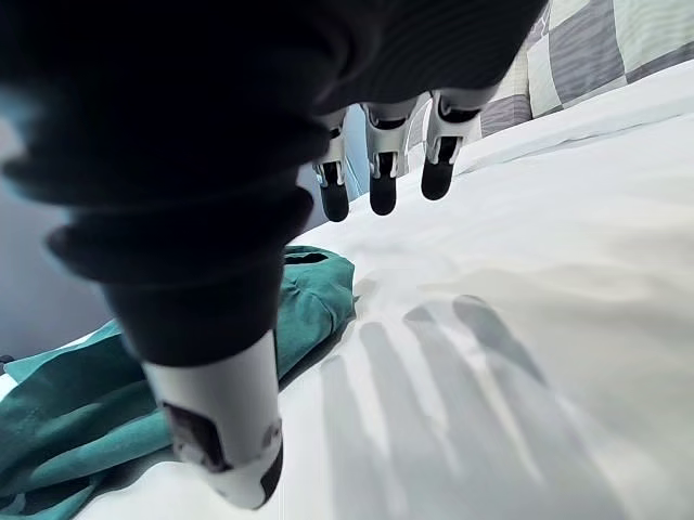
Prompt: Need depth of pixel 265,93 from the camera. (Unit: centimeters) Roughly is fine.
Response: 5

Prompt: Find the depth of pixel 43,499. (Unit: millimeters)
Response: 161

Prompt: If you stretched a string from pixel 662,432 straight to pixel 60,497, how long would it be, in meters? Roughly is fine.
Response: 0.26

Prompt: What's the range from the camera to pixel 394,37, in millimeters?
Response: 64

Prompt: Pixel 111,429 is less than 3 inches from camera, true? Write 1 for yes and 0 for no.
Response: 0

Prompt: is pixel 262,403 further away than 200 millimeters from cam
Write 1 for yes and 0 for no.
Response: 0

